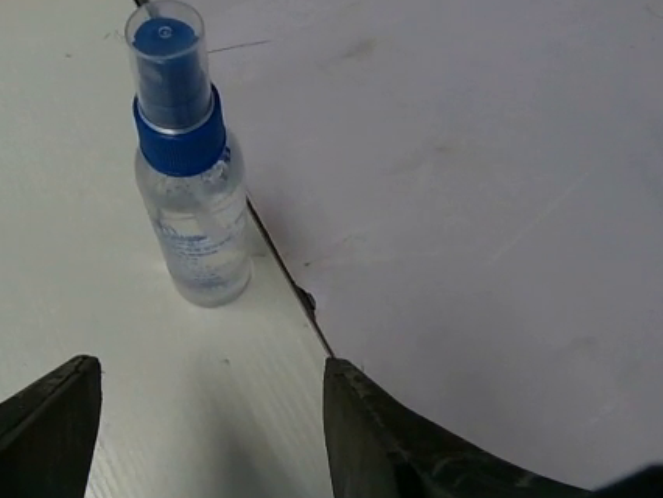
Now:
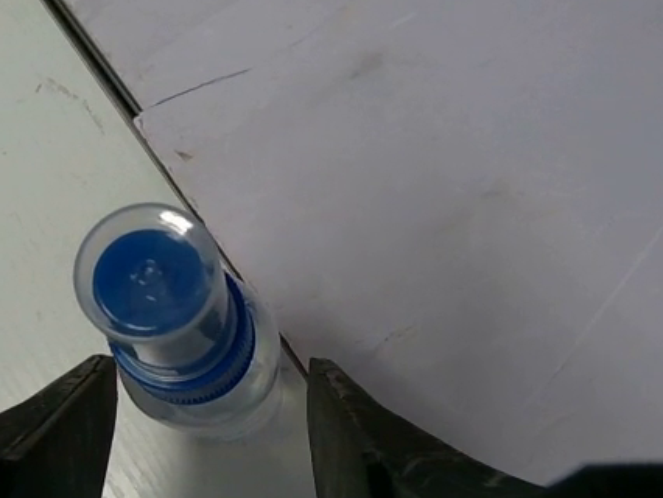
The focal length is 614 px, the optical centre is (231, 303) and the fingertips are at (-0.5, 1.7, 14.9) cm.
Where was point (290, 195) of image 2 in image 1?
[286, 129]
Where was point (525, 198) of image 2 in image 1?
[465, 156]
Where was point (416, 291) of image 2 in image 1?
[371, 209]
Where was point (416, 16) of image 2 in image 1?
[403, 19]
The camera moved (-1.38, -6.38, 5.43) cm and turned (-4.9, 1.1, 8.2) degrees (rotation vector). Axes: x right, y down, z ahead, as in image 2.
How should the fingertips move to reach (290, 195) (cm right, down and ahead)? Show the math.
Same point in image 1: (286, 129)
Lens distortion: small
With the camera's turn undone = (286, 129) rotated by (4.9, -1.1, -8.2) degrees = (246, 66)
Shift in y = 66 - 195 = -129 px
Pixels from centre = 66 - 303 = -237 px
Depth = (focal length × move down - pixels from centre × move ahead) / shift = (614 × (-6.38) - (-237) × 5.43) / (-129) = (-3917.32 - (-1286.91)) / (-129) = -2630.41 / (-129) = 20.4 cm
Right of the camera = (x - centre x) × depth / focal length = (290 - 231) × 20.4 / 614 = 2.0 cm
Down from the camera = (y - centre y) × depth / focal length = (195 - 303) × 20.4 / 614 = -3.6 cm
From the fingertips = (right, down, depth) - fingertips = (2.0, -3.6, 20.4) - (-0.5, 1.7, 14.9) = (2.5, -5.3, 5.5) cm
Is that point where the fingertips would close? no
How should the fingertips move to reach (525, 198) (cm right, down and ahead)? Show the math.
Same point in image 1: (465, 156)
Lens distortion: small
With the camera's turn undone = (465, 156) rotated by (4.9, -1.1, -8.2) degrees = (430, 68)
Shift in y = 68 - 198 = -130 px
Pixels from centre = 68 - 303 = -235 px
Depth = (focal length × move down - pixels from centre × move ahead) / shift = (614 × (-6.38) - (-235) × 5.43) / (-130) = (-3917.32 - (-1276.05)) / (-130) = -2641.27 / (-130) = 20.3 cm
Right of the camera = (x - centre x) × depth / focal length = (525 - 231) × 20.3 / 614 = 9.7 cm
Down from the camera = (y - centre y) × depth / focal length = (198 - 303) × 20.3 / 614 = -3.5 cm
From the fingertips = (right, down, depth) - fingertips = (9.7, -3.5, 20.3) - (-0.5, 1.7, 14.9) = (10.2, -5.2, 5.4) cm
Is that point where the fingertips would close? no
